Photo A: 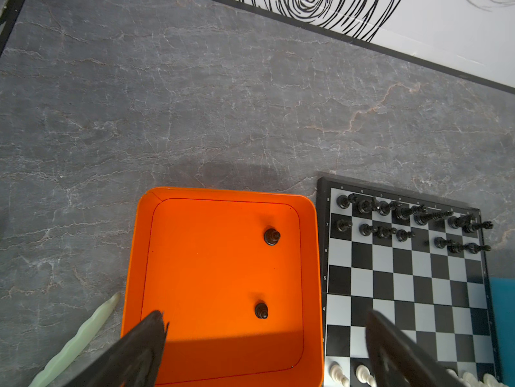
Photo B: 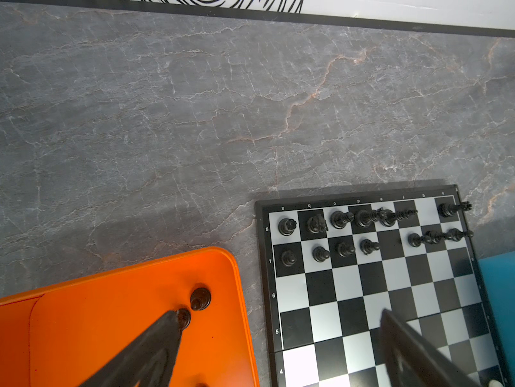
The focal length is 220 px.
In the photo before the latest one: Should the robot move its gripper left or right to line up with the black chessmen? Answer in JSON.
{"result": "right"}
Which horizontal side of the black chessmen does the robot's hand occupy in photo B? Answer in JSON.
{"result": "left"}
